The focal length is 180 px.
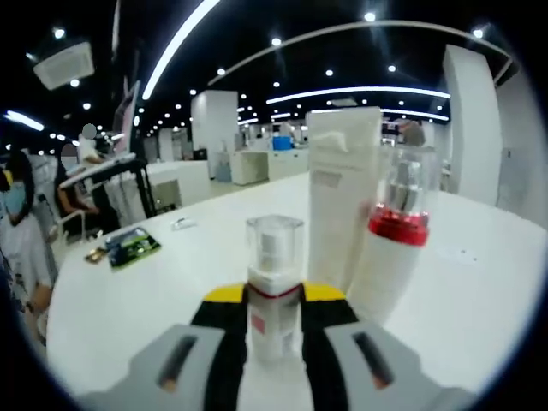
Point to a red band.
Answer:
(399, 228)

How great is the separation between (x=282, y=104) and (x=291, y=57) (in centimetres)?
271.9

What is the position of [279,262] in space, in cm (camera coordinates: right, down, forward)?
(0.3, 3.0, 9.0)

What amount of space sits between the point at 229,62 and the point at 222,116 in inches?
59.61

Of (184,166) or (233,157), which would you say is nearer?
(184,166)

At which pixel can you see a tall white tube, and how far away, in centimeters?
[384,272], 7.9 centimeters

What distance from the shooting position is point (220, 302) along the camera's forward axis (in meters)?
0.076

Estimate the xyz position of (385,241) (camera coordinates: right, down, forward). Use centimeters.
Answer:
(5.7, 1.9, 7.8)

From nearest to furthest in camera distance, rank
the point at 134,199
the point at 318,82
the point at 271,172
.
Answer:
the point at 134,199, the point at 271,172, the point at 318,82

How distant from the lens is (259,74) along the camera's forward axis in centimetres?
350.8

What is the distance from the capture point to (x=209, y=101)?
3.755 m

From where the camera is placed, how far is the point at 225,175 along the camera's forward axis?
4.041 m

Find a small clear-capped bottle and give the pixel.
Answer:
(274, 287)

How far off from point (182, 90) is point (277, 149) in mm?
3335

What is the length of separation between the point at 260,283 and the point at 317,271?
2.42 inches

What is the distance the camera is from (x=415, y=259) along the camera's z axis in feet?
0.226

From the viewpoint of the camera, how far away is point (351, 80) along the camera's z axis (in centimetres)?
345.8

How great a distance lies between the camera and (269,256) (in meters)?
0.089

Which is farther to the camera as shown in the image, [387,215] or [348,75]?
[348,75]

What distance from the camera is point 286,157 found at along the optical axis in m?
2.665
